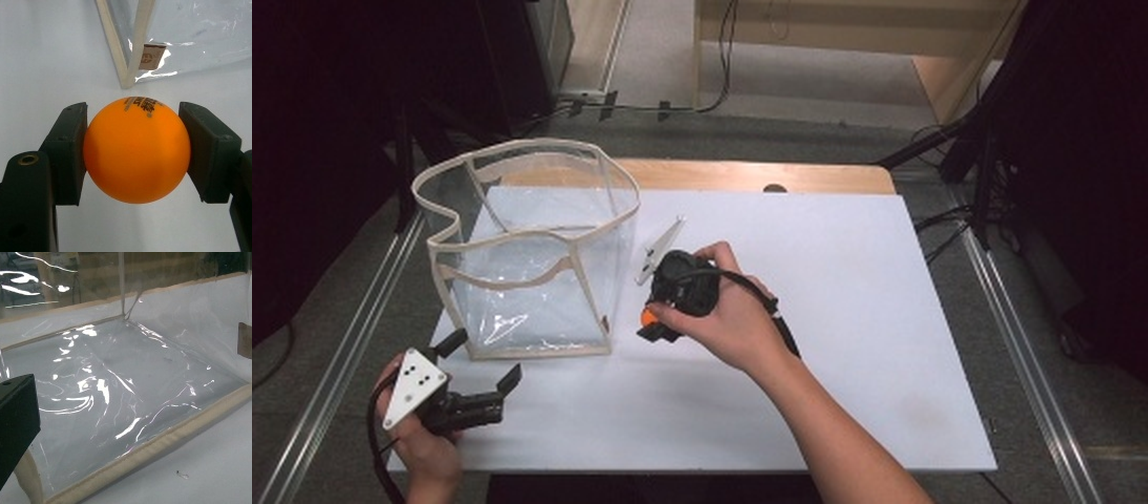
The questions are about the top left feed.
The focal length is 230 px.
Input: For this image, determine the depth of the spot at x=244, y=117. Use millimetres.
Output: 214mm.
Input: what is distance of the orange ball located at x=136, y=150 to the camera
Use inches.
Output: 3.3in.
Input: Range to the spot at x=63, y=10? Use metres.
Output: 0.246m.
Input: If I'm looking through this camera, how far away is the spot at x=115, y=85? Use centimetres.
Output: 22.5cm.
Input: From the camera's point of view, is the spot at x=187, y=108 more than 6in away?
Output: No.
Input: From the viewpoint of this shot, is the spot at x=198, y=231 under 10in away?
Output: Yes.
